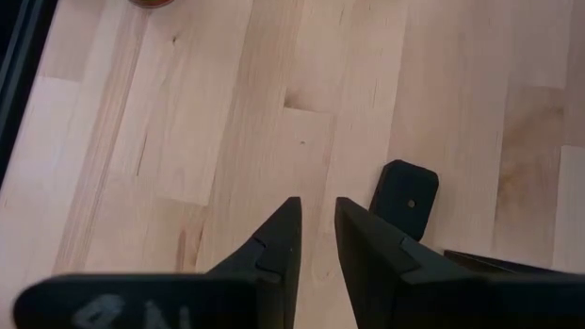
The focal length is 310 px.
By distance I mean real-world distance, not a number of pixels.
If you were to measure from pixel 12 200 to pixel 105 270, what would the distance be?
4.26 inches

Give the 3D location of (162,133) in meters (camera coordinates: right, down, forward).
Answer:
(-0.116, -0.028, 0.267)

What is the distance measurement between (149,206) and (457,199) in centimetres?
26.3

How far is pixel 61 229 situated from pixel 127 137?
3.85 inches

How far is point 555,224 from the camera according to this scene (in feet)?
0.82

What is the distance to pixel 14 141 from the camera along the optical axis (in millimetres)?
275

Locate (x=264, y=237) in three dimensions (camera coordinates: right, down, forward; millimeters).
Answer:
(-7, 18, 73)

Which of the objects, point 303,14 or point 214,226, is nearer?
point 214,226

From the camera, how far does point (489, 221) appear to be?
0.824 feet

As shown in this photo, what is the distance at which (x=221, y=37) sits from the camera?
0.28m

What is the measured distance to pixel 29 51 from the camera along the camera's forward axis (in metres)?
0.28

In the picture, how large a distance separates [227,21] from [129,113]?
12.3cm

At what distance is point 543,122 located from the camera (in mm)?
260

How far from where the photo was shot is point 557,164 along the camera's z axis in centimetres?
25.6

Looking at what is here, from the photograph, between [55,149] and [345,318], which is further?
[55,149]

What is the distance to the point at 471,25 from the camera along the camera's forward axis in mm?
272

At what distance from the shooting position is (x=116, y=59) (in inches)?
10.95

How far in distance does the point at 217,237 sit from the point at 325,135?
0.13 meters

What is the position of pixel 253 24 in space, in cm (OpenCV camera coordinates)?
(-3.6, -12.9, 27.8)

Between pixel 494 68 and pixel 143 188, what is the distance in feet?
1.07
